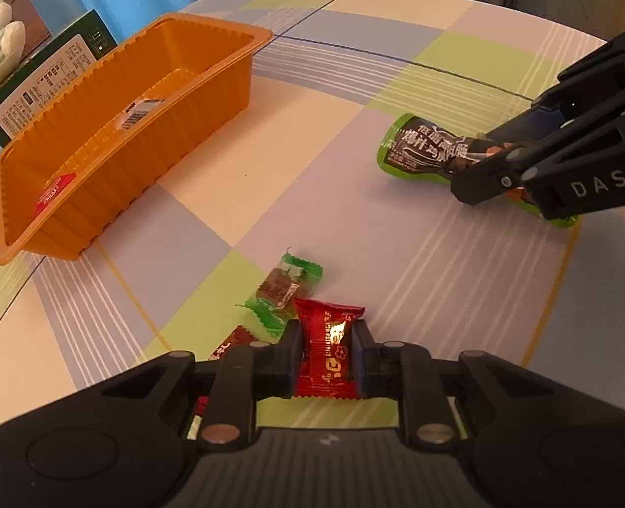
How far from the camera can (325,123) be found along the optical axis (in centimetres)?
26.3

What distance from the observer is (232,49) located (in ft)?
0.94

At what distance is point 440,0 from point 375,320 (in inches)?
15.27

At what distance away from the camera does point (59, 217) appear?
0.716ft

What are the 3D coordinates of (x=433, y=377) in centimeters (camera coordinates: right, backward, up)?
(2.9, -8.2, -3.0)

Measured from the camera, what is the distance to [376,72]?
0.28m

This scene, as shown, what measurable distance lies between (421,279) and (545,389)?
0.11 metres

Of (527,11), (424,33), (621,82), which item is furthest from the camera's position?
(527,11)

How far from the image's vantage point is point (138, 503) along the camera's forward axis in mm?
42

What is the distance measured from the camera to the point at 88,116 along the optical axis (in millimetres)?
339

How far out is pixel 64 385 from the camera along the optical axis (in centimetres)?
20.1

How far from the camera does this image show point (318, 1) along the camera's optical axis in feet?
1.34

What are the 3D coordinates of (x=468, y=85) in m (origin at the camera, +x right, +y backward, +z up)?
(0.122, -0.248, 0.132)

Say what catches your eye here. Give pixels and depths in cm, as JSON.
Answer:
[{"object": "red candy", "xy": [327, 350], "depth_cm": 14.7}, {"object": "green candy", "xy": [279, 292], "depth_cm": 18.0}]

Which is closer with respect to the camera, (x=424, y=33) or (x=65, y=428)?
(x=65, y=428)

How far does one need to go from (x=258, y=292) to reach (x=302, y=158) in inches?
4.36

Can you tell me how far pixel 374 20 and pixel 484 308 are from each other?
33.5 centimetres

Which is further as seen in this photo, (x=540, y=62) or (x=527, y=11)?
(x=527, y=11)
